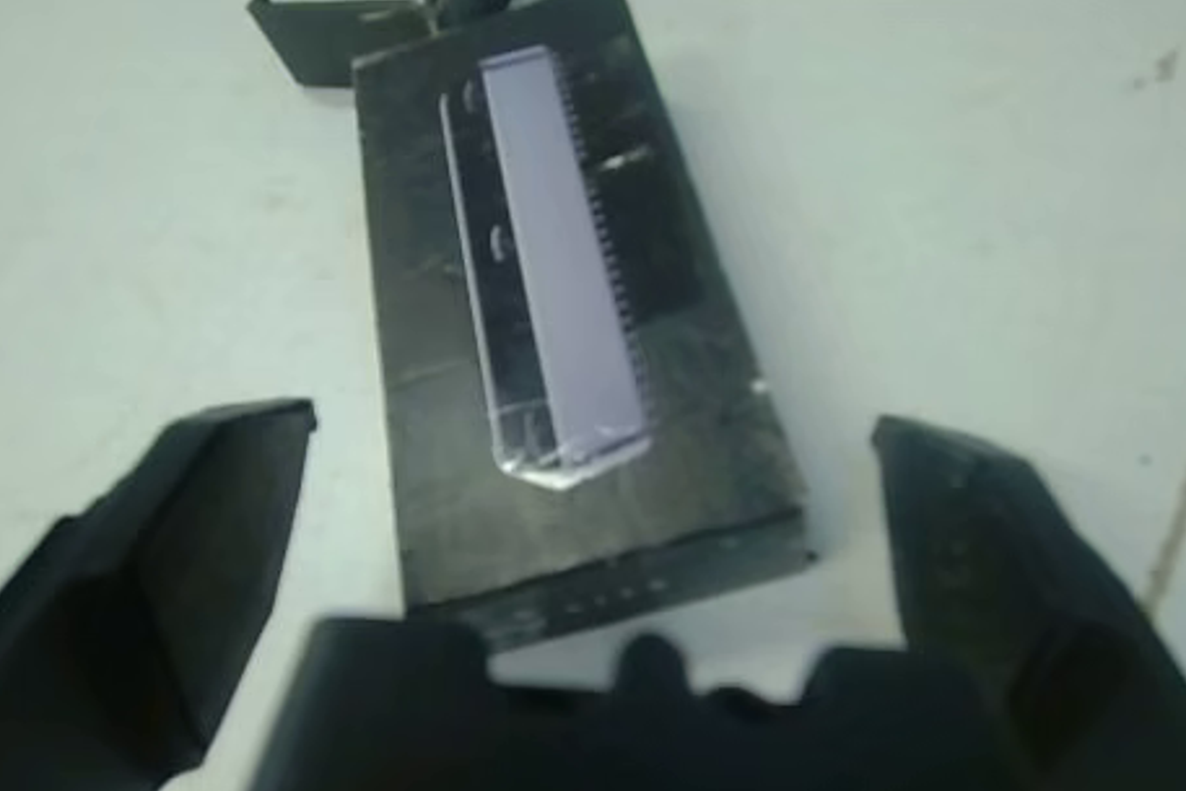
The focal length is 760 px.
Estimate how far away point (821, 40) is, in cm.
15.5
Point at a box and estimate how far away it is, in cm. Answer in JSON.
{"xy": [587, 442], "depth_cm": 10.2}
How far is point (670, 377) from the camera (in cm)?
10.4
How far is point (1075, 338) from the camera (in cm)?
11.7
